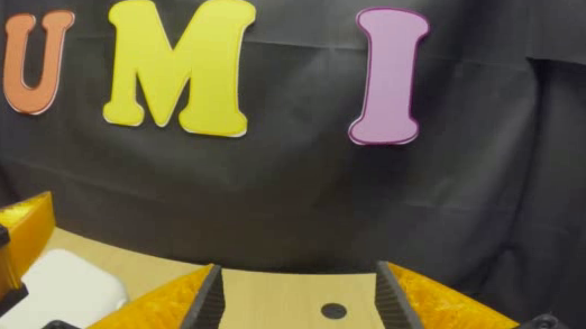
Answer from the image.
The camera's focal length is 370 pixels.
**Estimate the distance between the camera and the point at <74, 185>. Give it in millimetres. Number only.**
811

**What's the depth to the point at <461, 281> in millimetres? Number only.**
869

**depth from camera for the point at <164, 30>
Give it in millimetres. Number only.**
676

